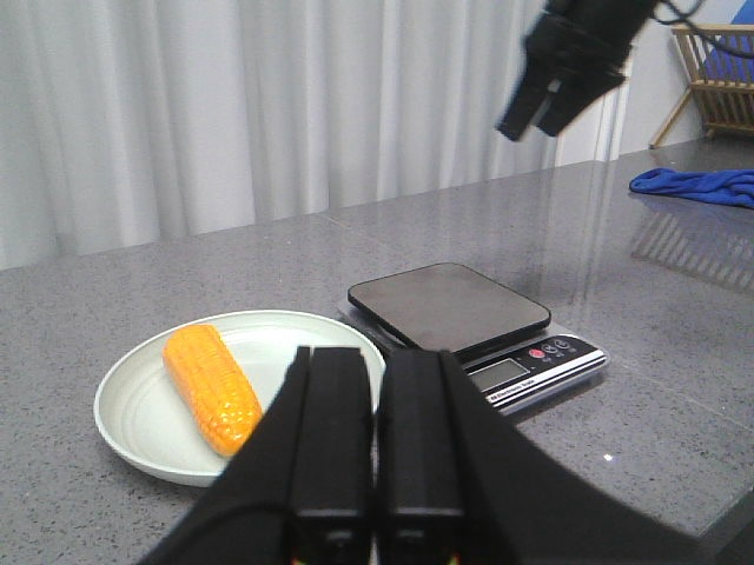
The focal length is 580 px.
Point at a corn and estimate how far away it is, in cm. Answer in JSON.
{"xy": [210, 381], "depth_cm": 38.4}
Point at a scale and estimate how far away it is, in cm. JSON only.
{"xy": [520, 356], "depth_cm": 45.0}
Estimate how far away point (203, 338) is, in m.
0.422
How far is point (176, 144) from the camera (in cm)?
75.2
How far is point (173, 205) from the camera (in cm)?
77.2
